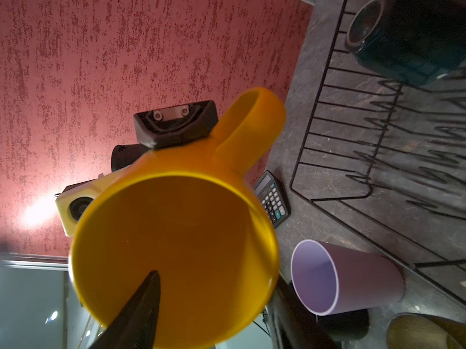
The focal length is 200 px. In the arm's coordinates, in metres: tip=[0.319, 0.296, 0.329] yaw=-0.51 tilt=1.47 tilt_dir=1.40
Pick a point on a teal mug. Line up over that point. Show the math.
Teal mug: pixel (406, 45)
Where the gripper would land: right of the picture
Gap right in the picture: about 0.096 m, after correcting for the viewing angle (in raw pixels, the point is left of the landing spot)
Gap up in the picture: about 0.222 m
Picture right, in the arm's axes = (cos(yaw), sin(yaw)) = (cos(-0.51), sin(-0.51)) = (0.873, -0.488)
Picture up, in the arm's axes = (-sin(yaw), cos(yaw)) = (0.488, 0.873)
Move = gap right * picture right + gap up * picture up = 0.096 * (0.873, -0.488) + 0.222 * (0.488, 0.873) = (0.192, 0.147) m
Target = tip + move = (0.319, 0.296) + (0.192, 0.147) = (0.511, 0.443) m
Length of the move = sqrt(0.192^2 + 0.147^2) = 0.242 m
Lined up to begin with (within 0.02 m)? 0.242 >= 0.02, so no
